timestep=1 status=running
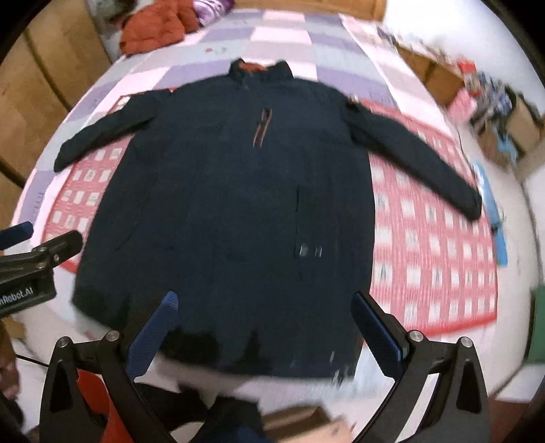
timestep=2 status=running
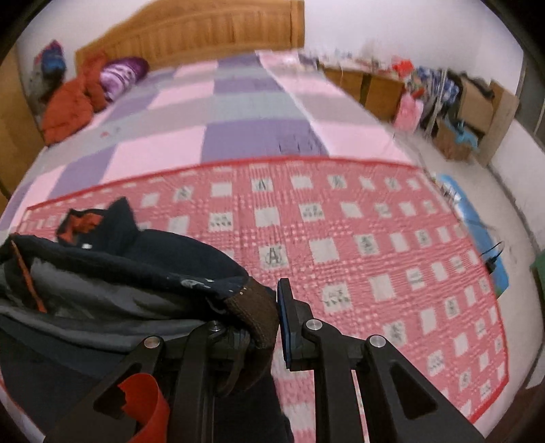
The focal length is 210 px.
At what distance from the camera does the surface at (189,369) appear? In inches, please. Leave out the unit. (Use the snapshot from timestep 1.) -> 12.1
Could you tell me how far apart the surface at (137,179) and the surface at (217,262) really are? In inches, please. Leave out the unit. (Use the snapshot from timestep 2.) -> 13.8
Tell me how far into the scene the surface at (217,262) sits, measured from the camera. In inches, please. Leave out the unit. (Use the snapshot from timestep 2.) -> 11.2
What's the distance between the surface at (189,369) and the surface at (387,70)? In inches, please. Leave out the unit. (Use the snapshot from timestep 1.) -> 54.6
